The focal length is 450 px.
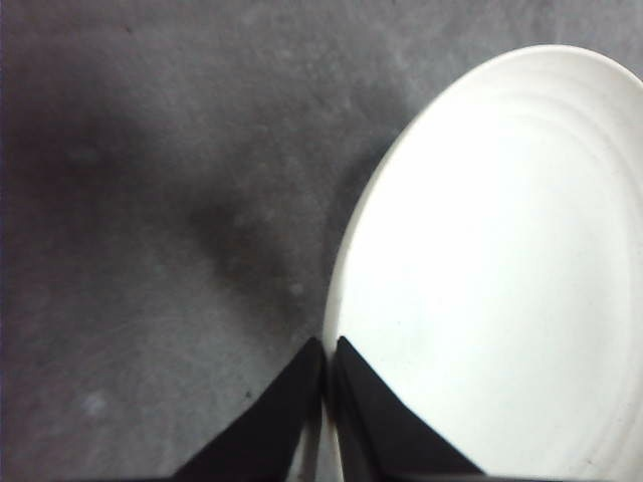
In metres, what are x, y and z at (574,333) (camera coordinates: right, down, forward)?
(0.100, 0.038, 0.187)

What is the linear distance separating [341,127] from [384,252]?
22.8 centimetres

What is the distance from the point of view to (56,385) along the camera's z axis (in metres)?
0.230

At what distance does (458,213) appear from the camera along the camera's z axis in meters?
0.151

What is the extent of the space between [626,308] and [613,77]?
0.110 meters

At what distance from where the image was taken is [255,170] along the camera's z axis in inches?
12.06

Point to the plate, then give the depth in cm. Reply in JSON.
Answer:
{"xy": [502, 271], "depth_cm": 16.4}

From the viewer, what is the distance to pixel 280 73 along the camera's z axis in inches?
13.13

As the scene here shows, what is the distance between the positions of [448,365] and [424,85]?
29.9 cm

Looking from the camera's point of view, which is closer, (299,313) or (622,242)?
(622,242)

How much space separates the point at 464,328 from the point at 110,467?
193mm

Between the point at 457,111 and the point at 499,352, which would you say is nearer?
the point at 457,111

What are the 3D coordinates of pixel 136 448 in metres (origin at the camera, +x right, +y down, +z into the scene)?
(-0.100, 0.107, 0.237)

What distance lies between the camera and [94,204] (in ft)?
0.848

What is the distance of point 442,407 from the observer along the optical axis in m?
0.151

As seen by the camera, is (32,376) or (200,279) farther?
(200,279)

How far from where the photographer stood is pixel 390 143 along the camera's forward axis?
0.361m

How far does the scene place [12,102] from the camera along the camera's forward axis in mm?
254
